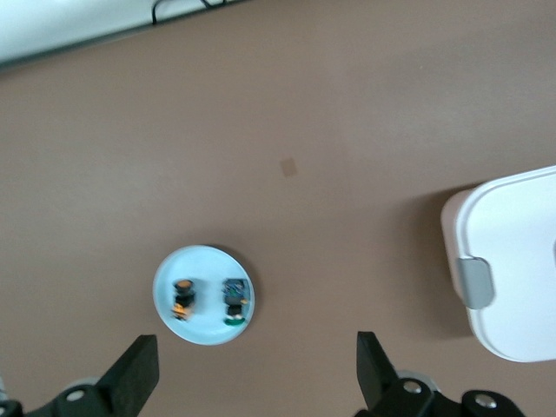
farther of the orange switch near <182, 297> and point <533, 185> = orange switch near <182, 297>
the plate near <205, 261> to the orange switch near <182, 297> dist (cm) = 7.3
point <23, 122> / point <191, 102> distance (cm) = 33.2
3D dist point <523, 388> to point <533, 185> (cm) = 39.8
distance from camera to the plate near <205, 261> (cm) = 60.9
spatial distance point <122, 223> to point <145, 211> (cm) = 5.2
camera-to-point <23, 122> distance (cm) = 62.5
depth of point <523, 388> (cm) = 57.1
